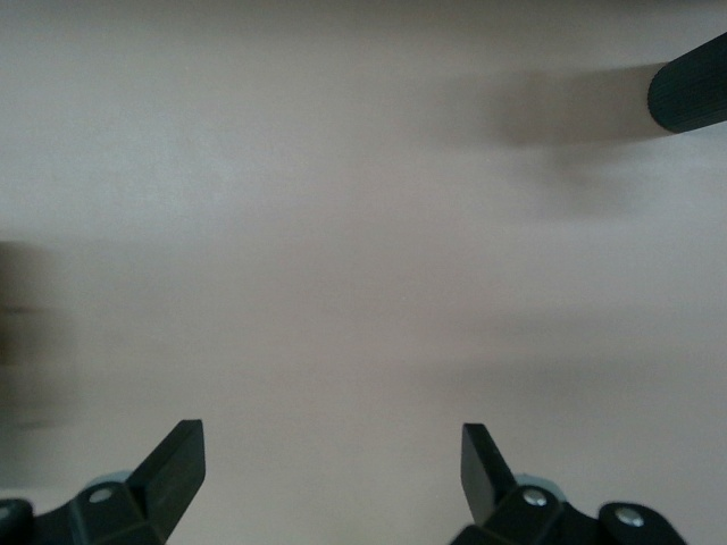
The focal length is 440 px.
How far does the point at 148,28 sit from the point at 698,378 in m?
0.906

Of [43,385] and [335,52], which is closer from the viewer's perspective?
[335,52]

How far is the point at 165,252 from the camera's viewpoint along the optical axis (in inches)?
23.75

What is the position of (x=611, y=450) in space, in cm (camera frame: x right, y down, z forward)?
(36.5, 26.2, 64.8)

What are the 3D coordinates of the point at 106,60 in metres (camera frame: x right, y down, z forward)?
(-0.341, -0.281, 0.571)

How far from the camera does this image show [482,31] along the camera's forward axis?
0.574 m

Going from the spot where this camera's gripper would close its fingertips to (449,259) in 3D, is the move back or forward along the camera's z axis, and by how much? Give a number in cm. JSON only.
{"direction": "forward", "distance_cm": 44.6}

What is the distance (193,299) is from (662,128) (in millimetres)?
685

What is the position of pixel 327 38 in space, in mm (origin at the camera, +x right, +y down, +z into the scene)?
(-51, -310, 572)

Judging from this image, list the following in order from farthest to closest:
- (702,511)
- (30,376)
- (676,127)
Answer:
1. (702,511)
2. (30,376)
3. (676,127)

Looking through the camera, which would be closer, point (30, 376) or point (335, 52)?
point (335, 52)

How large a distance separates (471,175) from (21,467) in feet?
2.533

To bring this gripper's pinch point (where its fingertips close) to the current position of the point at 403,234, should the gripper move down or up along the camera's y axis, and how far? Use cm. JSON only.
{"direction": "up", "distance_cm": 11.4}

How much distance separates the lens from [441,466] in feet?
2.125

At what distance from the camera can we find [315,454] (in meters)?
0.643

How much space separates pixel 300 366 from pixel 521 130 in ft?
1.464

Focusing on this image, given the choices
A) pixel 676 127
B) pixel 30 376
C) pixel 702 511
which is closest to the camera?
pixel 676 127

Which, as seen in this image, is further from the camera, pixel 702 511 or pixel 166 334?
pixel 702 511

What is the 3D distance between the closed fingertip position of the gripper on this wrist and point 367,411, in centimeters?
49.2

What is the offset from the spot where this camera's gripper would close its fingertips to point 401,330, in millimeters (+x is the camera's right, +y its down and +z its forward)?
(60, 20, 458)

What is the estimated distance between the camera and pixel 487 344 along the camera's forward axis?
626mm

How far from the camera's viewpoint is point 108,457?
638mm

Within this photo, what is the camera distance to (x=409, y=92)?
0.582m

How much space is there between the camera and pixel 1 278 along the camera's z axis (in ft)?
1.983

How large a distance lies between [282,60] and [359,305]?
0.343m

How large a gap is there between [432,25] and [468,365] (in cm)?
46.4

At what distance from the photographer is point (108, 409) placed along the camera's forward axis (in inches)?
24.79
